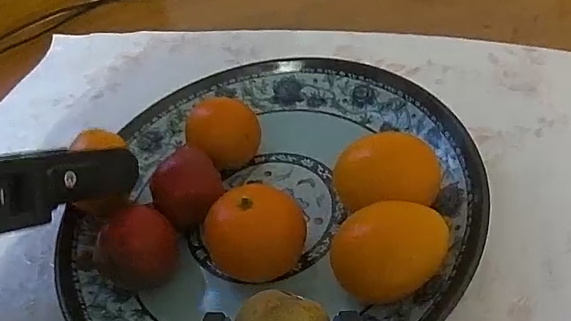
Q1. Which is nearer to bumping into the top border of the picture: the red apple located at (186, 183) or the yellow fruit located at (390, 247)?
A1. the red apple

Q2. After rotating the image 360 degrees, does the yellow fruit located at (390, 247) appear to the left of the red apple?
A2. no

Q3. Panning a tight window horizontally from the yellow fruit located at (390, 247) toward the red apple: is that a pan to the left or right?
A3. left

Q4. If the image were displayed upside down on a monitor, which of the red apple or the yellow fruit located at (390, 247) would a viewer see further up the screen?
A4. the yellow fruit

